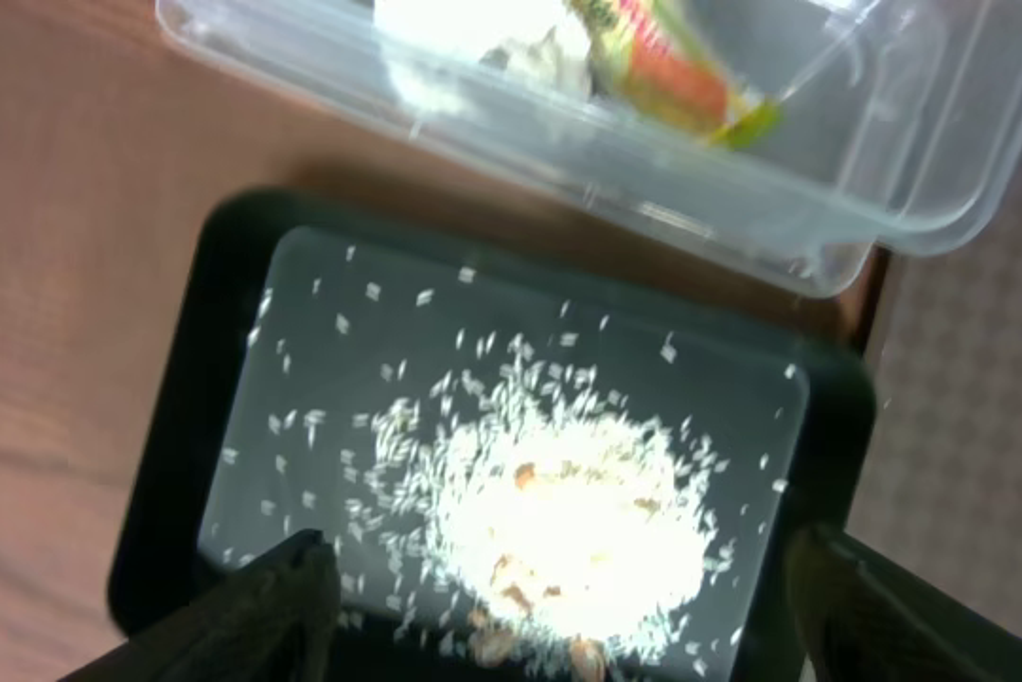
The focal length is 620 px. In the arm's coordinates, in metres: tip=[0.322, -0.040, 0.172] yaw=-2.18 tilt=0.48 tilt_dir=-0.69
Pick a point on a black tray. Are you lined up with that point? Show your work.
Black tray: pixel (773, 391)
Where the gripper would land: (537, 426)
Offset right in the image ≈ 0.106 m
Offset up in the image ≈ 0.016 m
Image right, in the arm's axes = (cos(yaw), sin(yaw)) = (cos(-2.18), sin(-2.18)) = (-0.572, -0.820)
Image up, in the arm's axes = (-sin(yaw), cos(yaw)) = (0.820, -0.572)
Move = offset right * image right + offset up * image up = 0.106 * (-0.572, -0.820) + 0.016 * (0.820, -0.572) = (-0.048, -0.096) m
New position = tip + move = (0.322, -0.040) + (-0.048, -0.096) = (0.274, -0.136) m
Length of the move = sqrt((-0.048)^2 + (-0.096)^2) = 0.107 m
Lined up (within 0.02 m)? 0.107 >= 0.02, so no
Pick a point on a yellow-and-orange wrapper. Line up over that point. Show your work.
Yellow-and-orange wrapper: pixel (659, 69)
Where the gripper would land: (537, 426)
Offset right in the image ≈ 0.050 m
Offset up in the image ≈ 0.153 m
Image right, in the arm's axes = (cos(yaw), sin(yaw)) = (cos(-2.18), sin(-2.18)) = (-0.572, -0.820)
Image up, in the arm's axes = (-sin(yaw), cos(yaw)) = (0.820, -0.572)
Move = offset right * image right + offset up * image up = 0.050 * (-0.572, -0.820) + 0.153 * (0.820, -0.572) = (0.097, -0.129) m
New position = tip + move = (0.322, -0.040) + (0.097, -0.129) = (0.419, -0.169) m
Length of the move = sqrt(0.097^2 + (-0.129)^2) = 0.161 m
Lined up already (within 0.02 m)? 0.161 >= 0.02, so no
